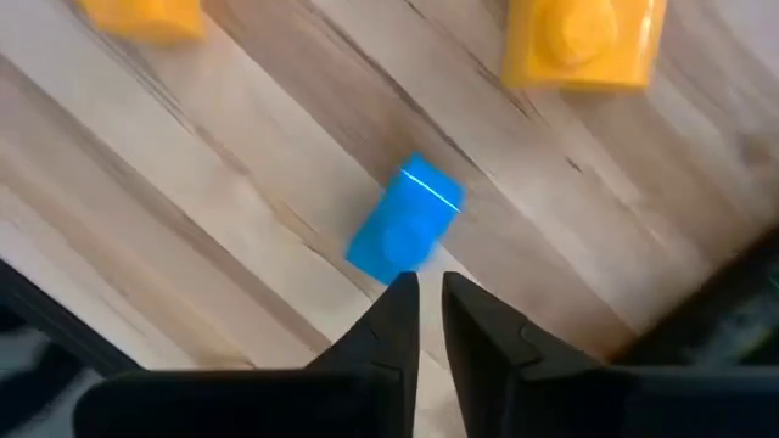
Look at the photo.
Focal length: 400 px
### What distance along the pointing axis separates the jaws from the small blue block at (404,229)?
70mm ahead.

